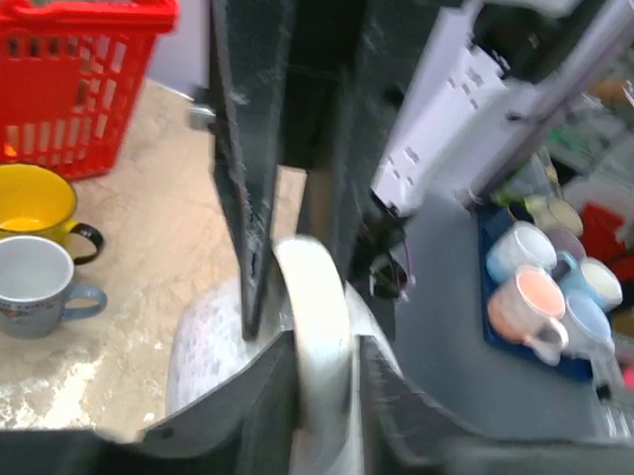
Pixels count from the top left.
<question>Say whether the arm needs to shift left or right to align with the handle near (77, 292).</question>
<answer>Left, I think.</answer>
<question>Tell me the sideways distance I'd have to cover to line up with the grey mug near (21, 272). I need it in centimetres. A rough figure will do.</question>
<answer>Estimate: 29cm to the left.</answer>
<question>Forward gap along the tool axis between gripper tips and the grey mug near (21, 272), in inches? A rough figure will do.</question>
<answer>Something like 8in.</answer>
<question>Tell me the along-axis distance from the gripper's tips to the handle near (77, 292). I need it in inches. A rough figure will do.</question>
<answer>About 7in, forward only.</answer>
